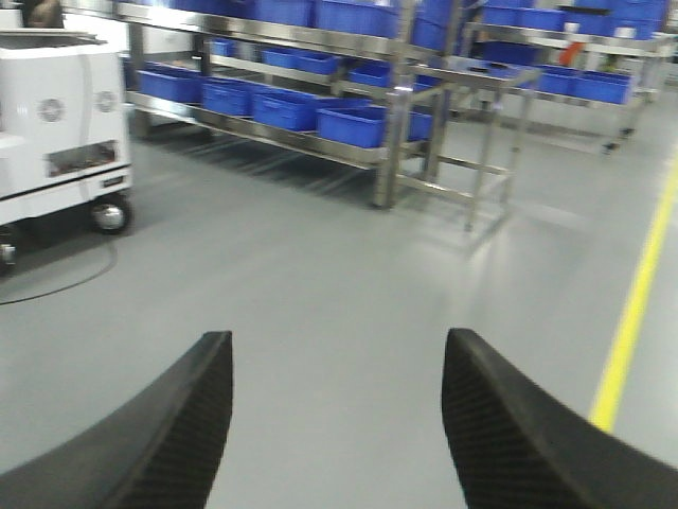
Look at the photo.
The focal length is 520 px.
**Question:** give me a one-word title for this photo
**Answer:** warehouse

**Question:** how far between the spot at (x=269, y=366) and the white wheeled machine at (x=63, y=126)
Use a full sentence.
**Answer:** The Euclidean distance from the spot at (x=269, y=366) to the white wheeled machine at (x=63, y=126) measures 1.08m.

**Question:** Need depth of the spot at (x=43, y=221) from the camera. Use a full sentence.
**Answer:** The spot at (x=43, y=221) has a depth from the camera of 2.49m.

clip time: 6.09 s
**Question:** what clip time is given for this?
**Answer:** the clip time given is 6.09 s.

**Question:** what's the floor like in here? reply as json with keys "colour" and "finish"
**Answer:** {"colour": "grey", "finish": "smooth and slightly shiny"}

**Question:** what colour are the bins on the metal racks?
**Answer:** the bins on the racks are blue.

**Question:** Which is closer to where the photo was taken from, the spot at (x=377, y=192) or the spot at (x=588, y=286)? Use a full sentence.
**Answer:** Comparing how far the spot at (x=377, y=192) and the spot at (x=588, y=286) are from the camera, the nearer is the spot at (x=588, y=286).

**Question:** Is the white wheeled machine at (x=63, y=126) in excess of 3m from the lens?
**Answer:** No

